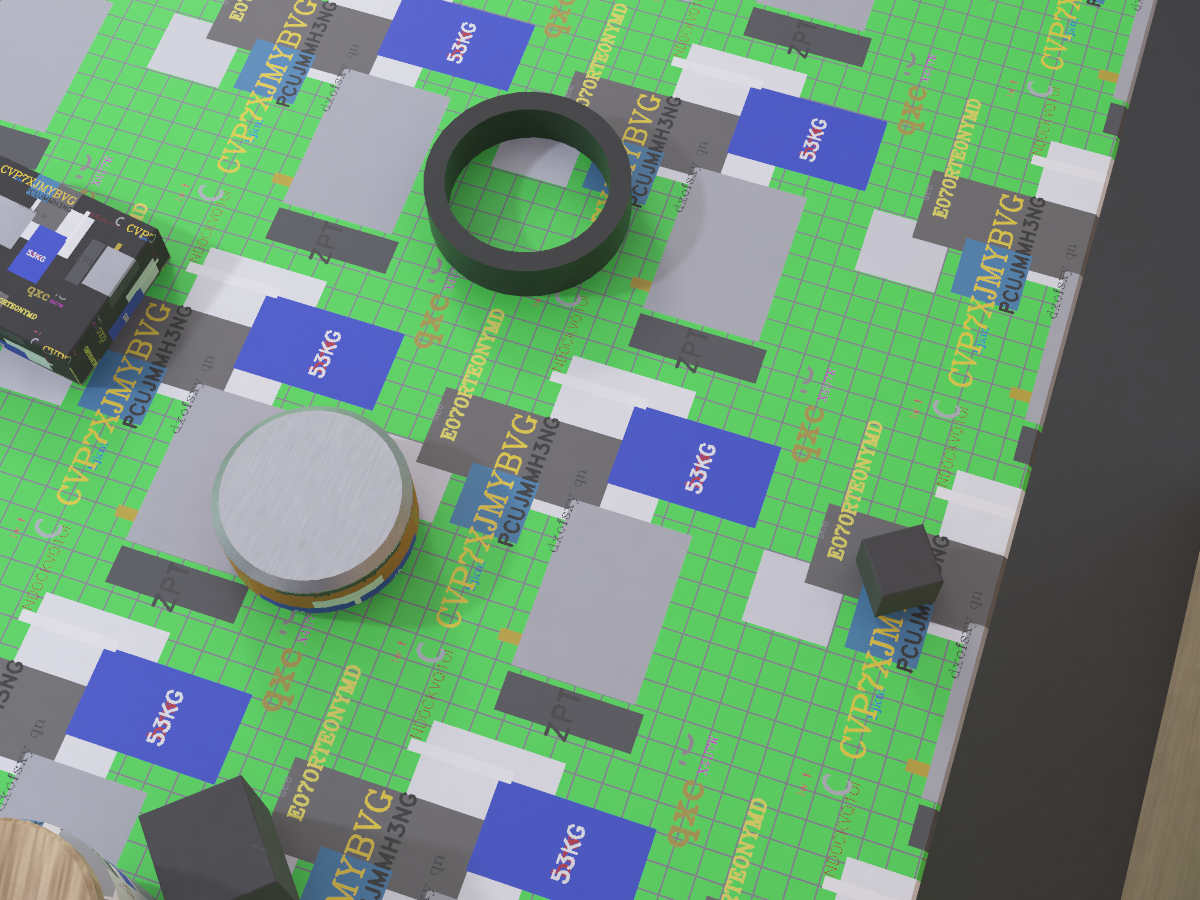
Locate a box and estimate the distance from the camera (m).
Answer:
[68,271], 0.840 m

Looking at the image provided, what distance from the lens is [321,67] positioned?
0.915 metres

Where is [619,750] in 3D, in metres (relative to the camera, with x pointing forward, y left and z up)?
(0.779, -0.008, -0.124)

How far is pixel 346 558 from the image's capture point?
0.777m

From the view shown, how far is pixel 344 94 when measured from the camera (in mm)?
909

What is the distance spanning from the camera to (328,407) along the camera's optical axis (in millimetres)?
807

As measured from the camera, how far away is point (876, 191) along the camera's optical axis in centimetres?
88.3

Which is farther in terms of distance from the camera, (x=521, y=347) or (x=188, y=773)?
(x=521, y=347)

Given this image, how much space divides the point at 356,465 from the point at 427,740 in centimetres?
11.9

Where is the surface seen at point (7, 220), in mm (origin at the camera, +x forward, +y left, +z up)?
(851, 268, 104)

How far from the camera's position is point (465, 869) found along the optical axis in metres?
0.760

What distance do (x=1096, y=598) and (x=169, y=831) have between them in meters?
1.086

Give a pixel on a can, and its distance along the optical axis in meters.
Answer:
[315,509], 0.785 meters

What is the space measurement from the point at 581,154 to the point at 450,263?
0.277ft

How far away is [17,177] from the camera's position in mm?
860

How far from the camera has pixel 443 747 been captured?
0.780 metres

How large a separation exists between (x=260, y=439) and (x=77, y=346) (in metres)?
0.099

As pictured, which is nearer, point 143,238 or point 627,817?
point 627,817

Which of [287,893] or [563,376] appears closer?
[287,893]
